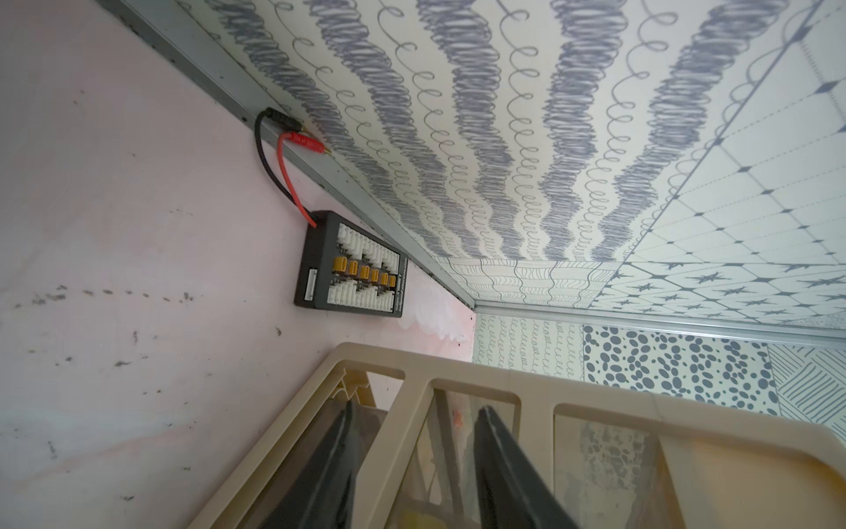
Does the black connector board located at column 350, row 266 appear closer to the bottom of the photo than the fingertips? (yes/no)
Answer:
no
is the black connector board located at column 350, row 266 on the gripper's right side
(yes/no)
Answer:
no
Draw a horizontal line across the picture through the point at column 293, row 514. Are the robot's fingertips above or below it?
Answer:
above
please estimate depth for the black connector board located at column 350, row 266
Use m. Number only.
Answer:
0.237
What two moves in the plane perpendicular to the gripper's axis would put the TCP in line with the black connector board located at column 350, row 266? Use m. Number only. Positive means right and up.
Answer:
[-0.053, -0.025]
